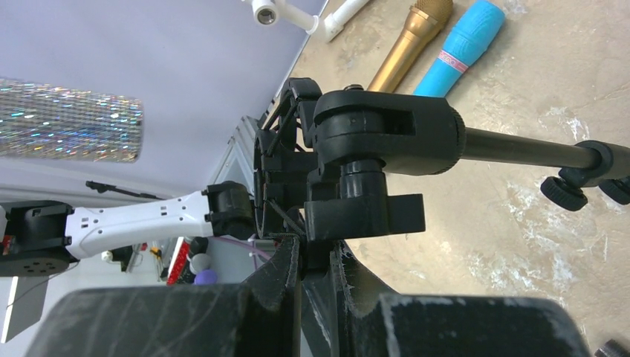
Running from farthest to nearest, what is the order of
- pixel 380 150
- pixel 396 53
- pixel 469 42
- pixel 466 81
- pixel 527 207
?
pixel 396 53
pixel 466 81
pixel 469 42
pixel 527 207
pixel 380 150

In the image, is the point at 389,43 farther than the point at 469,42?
Yes

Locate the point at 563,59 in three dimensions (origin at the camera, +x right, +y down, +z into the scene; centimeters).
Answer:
(23.7, -12.1, 31.1)

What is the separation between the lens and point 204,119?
0.764 metres

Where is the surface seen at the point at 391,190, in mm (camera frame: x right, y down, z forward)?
(97, 10, 443)

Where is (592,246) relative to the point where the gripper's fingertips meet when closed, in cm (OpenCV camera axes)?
(23.7, 2.9, 12.8)

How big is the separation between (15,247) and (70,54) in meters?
0.356

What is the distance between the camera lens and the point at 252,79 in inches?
29.04

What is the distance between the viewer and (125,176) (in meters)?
0.785

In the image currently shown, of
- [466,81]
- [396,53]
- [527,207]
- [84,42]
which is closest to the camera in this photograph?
[527,207]

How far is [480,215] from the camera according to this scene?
1.148 ft

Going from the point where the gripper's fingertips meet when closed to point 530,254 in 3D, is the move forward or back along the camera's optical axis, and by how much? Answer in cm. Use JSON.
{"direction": "forward", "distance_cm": 16.2}

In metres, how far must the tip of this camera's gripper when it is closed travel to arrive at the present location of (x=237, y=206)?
0.392

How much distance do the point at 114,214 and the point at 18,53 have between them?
347 millimetres

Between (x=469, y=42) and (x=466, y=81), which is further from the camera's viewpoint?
(x=466, y=81)

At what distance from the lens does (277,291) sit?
0.254 ft

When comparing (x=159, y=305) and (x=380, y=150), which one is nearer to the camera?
(x=159, y=305)

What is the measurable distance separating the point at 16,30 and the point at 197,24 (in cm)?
28.1

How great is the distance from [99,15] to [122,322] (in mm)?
701

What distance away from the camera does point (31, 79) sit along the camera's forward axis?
57.4cm

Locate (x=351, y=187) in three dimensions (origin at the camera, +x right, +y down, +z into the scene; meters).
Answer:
(0.010, 0.001, 0.107)

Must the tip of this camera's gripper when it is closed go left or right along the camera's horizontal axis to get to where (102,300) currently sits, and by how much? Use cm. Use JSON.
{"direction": "left", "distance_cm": 2.0}

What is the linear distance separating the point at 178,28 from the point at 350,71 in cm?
34.5

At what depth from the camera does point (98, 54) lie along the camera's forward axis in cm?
58.9

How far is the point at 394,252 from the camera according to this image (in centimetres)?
42.7

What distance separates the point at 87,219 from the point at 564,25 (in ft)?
2.062

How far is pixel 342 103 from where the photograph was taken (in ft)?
0.358
